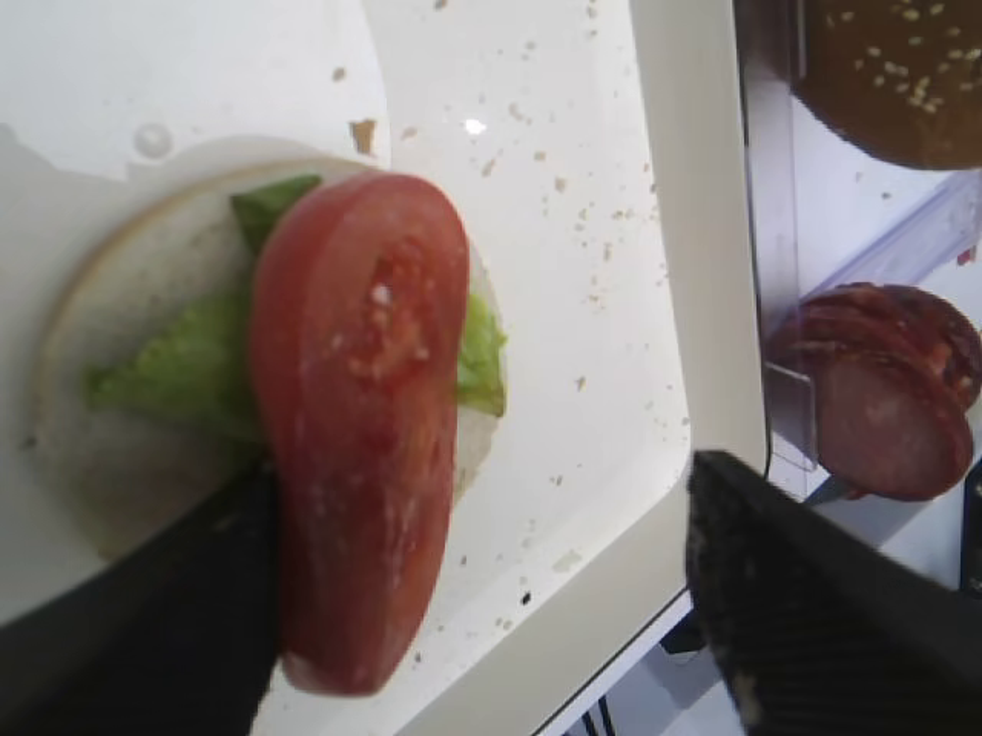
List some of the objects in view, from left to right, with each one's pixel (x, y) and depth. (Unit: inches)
1. round bread slice: [126, 477]; 5.2 in
2. green lettuce leaf: [194, 371]; 4.5 in
3. green lettuce leaf: [257, 212]; 4.9 in
4. green lettuce leaf: [481, 387]; 6.5 in
5. white tray: [528, 115]; 6.9 in
6. clear plastic container: [826, 212]; 10.7 in
7. salami slice: [840, 325]; 9.1 in
8. salami slice: [875, 302]; 9.3 in
9. seeded burger bun: [899, 82]; 6.6 in

